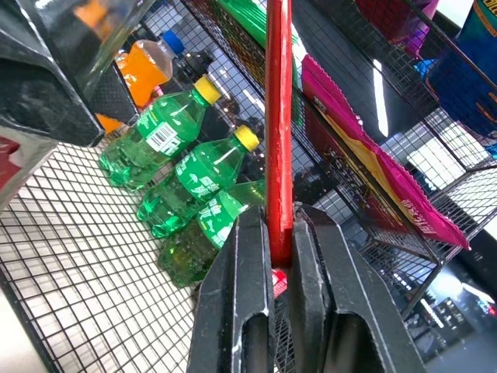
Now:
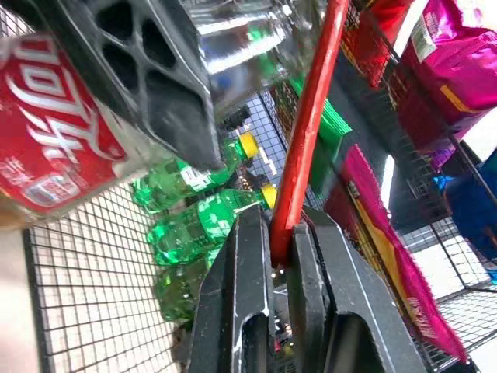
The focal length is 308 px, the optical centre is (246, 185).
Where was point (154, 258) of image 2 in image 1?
[150, 232]
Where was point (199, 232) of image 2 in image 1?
[186, 196]
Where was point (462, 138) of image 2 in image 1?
[435, 9]
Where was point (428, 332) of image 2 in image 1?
[427, 230]
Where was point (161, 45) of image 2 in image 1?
moved
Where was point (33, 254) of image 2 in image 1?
out of view
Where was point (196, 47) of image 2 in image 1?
moved
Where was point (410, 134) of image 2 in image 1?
[376, 26]
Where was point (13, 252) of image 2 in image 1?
out of view
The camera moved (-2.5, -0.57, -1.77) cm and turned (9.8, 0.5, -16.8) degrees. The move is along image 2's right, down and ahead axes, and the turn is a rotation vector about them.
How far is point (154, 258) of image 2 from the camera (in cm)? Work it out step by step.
Same point in image 1: (150, 232)
Lens distortion: small
Corrected for the turn = (150, 232) rotated by (-9.8, -0.5, 16.8) degrees = (126, 255)
Disparity in x = 126 - 154 = -28 px
Pixels from centre = 126 - 246 = -120 px
Depth = (focal length * move right - pixels from centre * move ahead) / disparity = (308 * (-2.5) - (-120) * (-1.77)) / (-28) = (-770 - 212.4) / (-28) = -982.4 / (-28) = 35.1 cm
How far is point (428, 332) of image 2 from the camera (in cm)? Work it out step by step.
Same point in image 1: (427, 230)
Lens distortion: small
Corrected for the turn = (427, 230) rotated by (-9.8, -0.5, 16.8) degrees = (404, 338)
Disparity in x = 404 - 428 = -24 px
Pixels from centre = 404 - 246 = 158 px
Depth = (focal length * move right - pixels from centre * move ahead) / disparity = (308 * (-2.5) - 158 * (-1.77)) / (-24) = (-770 - (-279.66)) / (-24) = -490.34 / (-24) = 20.4 cm
